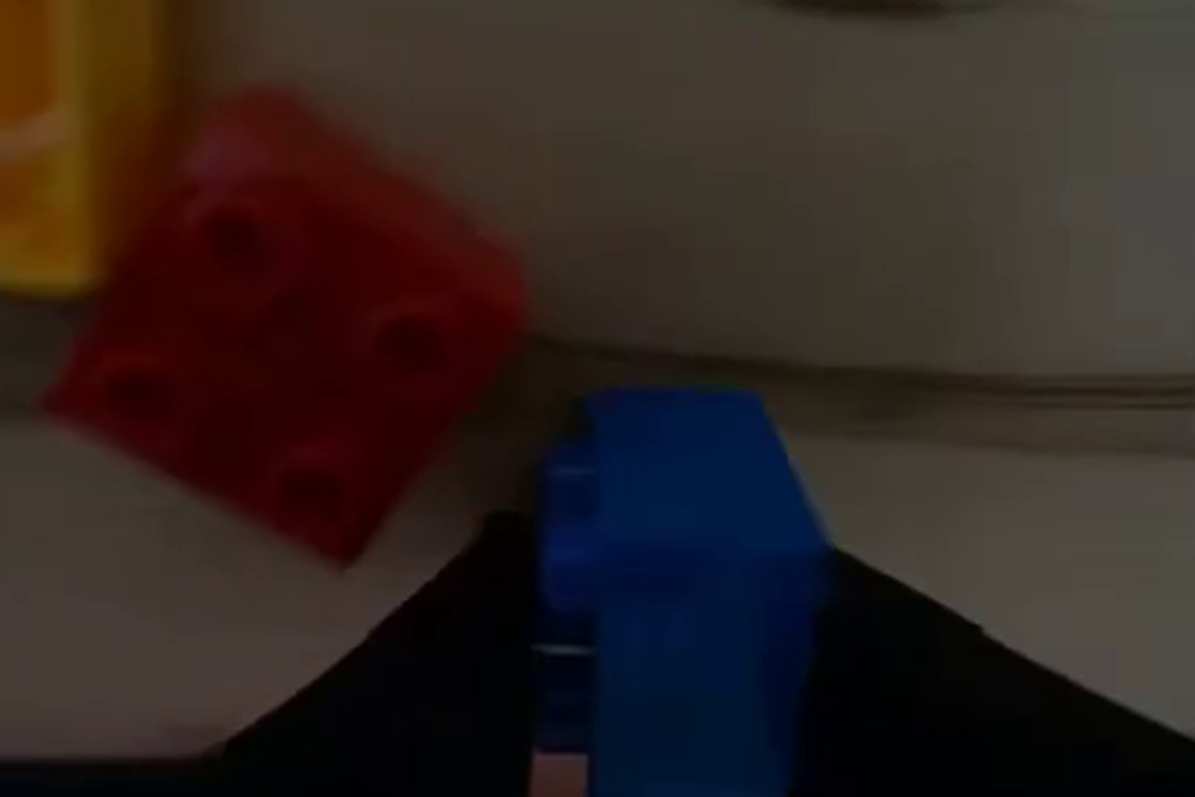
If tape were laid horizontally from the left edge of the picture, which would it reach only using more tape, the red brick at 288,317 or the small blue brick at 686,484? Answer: the small blue brick
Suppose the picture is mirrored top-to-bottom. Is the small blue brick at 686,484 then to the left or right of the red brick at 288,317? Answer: right
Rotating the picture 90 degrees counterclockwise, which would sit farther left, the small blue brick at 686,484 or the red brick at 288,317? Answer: the red brick
